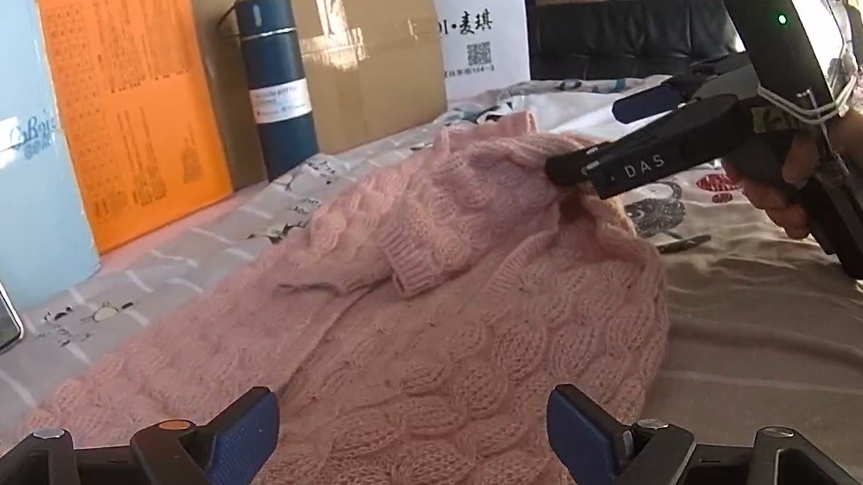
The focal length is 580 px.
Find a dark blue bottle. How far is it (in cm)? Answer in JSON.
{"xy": [264, 15], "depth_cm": 55.4}
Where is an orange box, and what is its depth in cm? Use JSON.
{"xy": [136, 113], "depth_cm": 53.0}
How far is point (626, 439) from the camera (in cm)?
10.0
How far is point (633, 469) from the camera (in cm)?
8.2
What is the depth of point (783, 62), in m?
0.205
